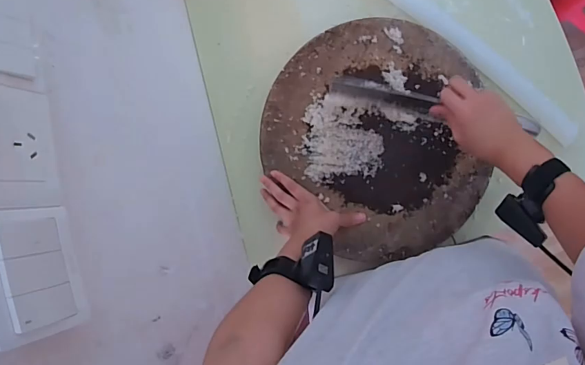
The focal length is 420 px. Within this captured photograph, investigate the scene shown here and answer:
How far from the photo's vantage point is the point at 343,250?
584 millimetres

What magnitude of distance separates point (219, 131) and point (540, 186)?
18.86 inches

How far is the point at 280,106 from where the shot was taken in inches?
23.96

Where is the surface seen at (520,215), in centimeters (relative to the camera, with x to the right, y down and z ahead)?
(25.0, 4.4, 41.4)

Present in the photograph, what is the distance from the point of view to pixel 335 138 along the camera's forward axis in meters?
0.584

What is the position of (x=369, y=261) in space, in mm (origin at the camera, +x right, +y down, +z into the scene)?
(110, 112, 579)

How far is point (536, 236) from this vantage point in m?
0.407

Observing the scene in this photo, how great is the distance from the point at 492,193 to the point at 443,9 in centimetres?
27.9

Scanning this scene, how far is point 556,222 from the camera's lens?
1.192ft

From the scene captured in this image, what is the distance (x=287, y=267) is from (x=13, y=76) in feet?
1.060

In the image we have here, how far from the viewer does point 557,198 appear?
0.364 meters

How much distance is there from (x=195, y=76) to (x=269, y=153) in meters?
0.180

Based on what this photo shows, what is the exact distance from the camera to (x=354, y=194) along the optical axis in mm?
587

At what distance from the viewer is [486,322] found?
23.8 centimetres

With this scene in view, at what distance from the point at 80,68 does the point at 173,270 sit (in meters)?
0.240

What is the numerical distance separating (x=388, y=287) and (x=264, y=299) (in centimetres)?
11.7

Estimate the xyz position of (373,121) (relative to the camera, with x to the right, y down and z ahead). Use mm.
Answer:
(113, -82, 575)

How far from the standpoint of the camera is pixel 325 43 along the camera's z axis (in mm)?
591
